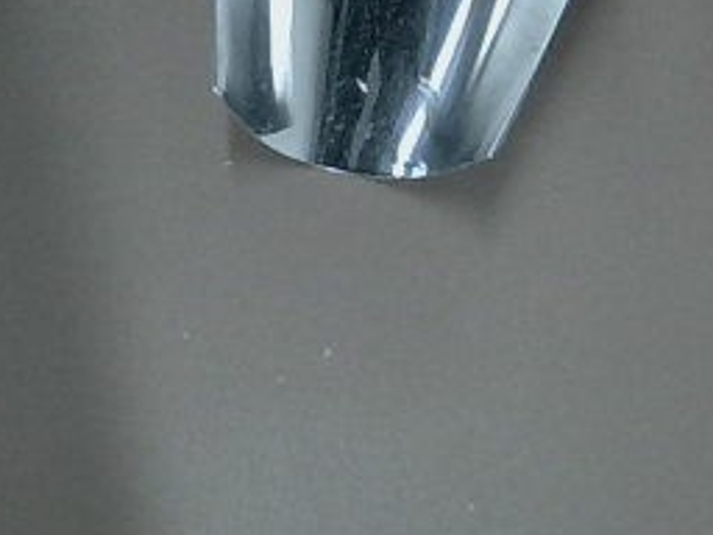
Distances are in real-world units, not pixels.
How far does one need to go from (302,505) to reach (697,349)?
0.11m

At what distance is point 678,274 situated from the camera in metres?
0.33

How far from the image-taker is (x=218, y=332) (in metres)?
0.33

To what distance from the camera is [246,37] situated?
30.6 centimetres

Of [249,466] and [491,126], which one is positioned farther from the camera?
[249,466]

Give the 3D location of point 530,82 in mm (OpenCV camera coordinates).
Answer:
(41, -44, 305)

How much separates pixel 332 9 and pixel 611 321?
106 mm

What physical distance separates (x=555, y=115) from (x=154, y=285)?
4.30 inches

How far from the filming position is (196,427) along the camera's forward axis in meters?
0.33

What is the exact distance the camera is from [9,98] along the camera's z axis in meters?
0.32

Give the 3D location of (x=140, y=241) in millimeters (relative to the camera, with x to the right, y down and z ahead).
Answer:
(-54, -7, 322)

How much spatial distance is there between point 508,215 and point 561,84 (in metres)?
0.04

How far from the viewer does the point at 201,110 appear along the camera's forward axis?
319mm

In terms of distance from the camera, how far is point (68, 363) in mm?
324

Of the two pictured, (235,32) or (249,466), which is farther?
(249,466)

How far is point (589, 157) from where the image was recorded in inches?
12.80

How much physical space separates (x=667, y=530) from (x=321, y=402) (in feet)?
0.31

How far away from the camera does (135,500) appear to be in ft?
1.08

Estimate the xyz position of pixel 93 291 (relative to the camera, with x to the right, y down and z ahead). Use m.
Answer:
(-0.067, 0.006, 0.323)

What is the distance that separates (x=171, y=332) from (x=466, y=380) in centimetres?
7.6

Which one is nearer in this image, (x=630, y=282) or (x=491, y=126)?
(x=491, y=126)
